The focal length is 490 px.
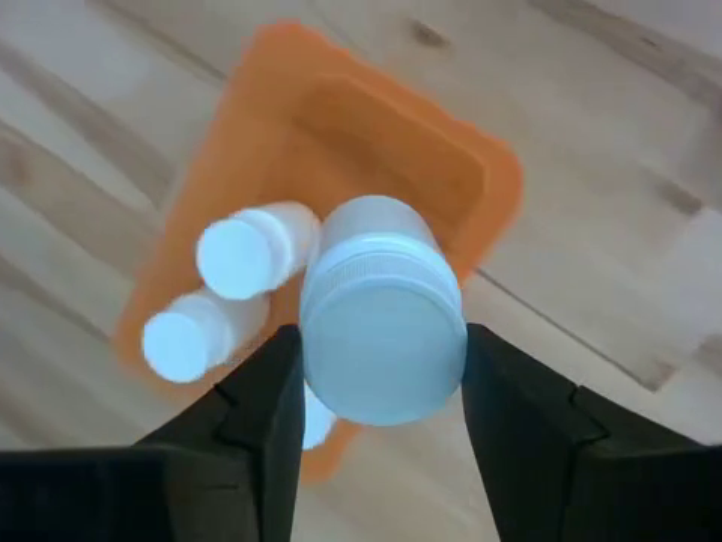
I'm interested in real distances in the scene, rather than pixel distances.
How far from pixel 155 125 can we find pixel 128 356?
0.152 metres

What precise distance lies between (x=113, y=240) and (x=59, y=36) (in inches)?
4.90

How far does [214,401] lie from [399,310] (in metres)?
0.043

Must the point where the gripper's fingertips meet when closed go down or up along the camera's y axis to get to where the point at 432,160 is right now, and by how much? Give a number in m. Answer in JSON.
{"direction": "up", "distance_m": 0.075}

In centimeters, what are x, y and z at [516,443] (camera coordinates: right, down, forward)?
(2.4, 2.6, 7.6)

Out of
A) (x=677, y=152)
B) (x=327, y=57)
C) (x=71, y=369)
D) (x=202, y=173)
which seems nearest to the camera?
(x=677, y=152)

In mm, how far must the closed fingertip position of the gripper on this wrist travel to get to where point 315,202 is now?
174

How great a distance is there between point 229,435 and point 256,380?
17mm

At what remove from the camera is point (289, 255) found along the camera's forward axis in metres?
0.218

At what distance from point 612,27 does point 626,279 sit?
11.7cm

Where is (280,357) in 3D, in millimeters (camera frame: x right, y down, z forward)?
(-14, 15, 87)

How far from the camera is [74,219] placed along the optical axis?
0.308m

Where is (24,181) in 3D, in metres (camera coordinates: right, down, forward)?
(-0.220, -0.059, 0.310)

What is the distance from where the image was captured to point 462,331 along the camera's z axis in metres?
0.100

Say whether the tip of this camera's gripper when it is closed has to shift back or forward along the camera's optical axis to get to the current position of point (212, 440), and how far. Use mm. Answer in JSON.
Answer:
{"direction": "back", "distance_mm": 49}

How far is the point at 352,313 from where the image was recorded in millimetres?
100

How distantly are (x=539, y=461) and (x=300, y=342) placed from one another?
0.048 metres

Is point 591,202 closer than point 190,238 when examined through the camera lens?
Yes

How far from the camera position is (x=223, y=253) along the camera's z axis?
8.27 inches

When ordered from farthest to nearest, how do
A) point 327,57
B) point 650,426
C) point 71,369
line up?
point 71,369, point 327,57, point 650,426

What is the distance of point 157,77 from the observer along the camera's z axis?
0.902 feet

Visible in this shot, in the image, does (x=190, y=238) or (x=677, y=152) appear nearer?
(x=677, y=152)

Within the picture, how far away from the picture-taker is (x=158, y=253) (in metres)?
0.299

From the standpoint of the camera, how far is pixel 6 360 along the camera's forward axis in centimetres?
34.8

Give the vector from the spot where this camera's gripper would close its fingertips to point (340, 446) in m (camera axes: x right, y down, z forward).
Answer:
(-0.020, 0.089, 0.190)

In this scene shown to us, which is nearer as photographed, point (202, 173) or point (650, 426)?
point (650, 426)

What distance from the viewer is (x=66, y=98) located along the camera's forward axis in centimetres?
29.1
